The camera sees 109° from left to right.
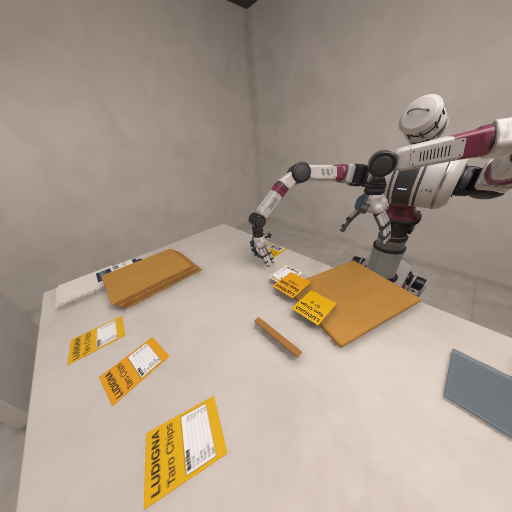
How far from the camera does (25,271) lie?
5.921 feet

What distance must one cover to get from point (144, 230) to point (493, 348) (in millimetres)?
2952

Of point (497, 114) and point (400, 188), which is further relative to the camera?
point (497, 114)

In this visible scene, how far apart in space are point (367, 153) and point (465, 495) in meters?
2.505

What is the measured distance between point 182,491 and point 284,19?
3.687 m

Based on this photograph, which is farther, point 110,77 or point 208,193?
point 208,193

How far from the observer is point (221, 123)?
2.623 meters

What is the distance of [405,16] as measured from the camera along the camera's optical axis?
149.8 centimetres

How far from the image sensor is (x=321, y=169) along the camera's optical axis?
917 mm

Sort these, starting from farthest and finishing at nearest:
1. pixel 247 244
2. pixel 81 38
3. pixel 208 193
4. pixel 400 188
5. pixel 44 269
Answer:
pixel 208 193, pixel 44 269, pixel 81 38, pixel 247 244, pixel 400 188

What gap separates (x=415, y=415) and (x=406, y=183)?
2.685 feet

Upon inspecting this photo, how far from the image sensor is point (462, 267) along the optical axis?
1882 millimetres

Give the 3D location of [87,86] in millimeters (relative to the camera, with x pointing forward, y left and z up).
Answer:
(1678, 1550, 1559)

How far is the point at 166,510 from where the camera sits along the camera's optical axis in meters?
0.369

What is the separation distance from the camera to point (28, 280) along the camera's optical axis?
1840 mm

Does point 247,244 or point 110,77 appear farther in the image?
point 110,77

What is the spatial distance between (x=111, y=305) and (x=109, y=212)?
172.9 centimetres

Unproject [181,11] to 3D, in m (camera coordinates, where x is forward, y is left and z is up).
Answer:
(1.938, 0.792, 2.598)

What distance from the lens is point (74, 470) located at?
427 millimetres

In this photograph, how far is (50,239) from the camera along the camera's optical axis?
184.8 centimetres

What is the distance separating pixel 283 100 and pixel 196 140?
1.308 m

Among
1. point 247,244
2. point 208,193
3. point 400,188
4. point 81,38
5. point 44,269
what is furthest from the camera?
point 208,193

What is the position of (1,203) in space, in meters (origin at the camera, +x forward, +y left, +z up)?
(1.574, 2.195, 0.453)
